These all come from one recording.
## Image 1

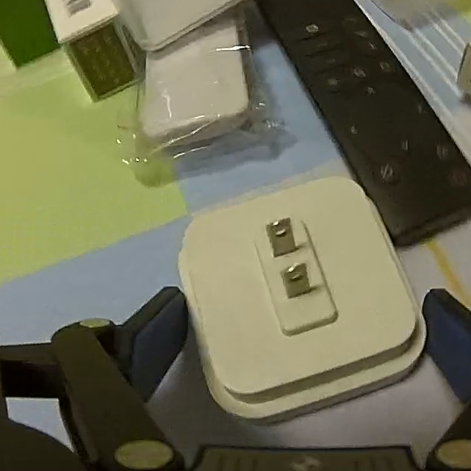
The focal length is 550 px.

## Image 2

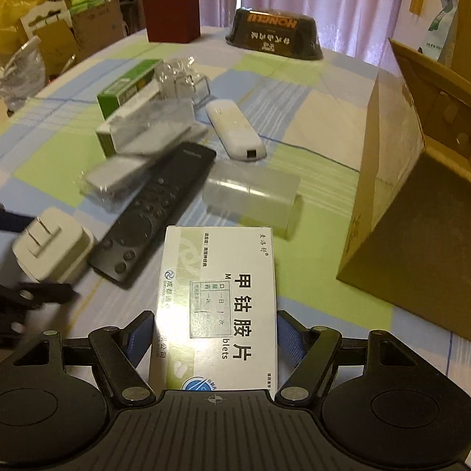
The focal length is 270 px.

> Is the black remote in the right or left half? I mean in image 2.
left
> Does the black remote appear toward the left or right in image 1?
right
